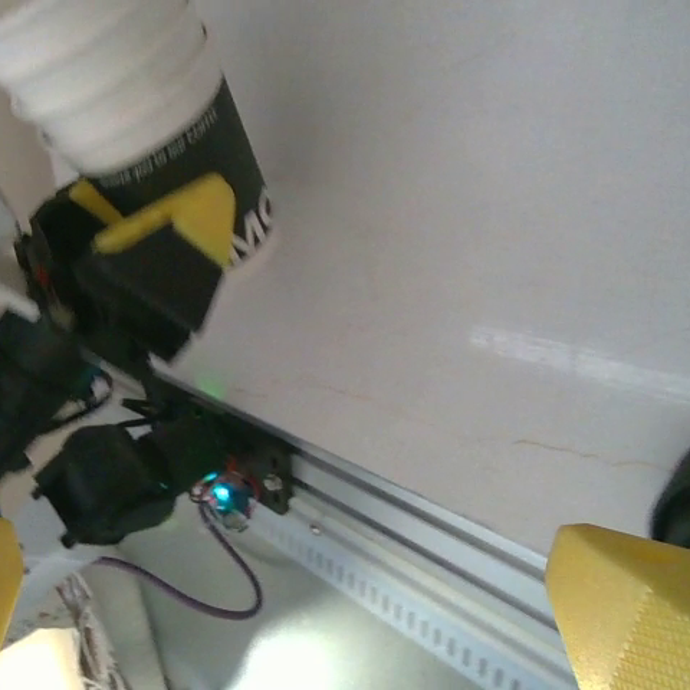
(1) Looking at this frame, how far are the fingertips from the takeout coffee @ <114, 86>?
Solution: 183 mm
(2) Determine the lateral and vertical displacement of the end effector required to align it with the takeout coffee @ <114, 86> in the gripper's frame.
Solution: left: 63 mm; up: 64 mm
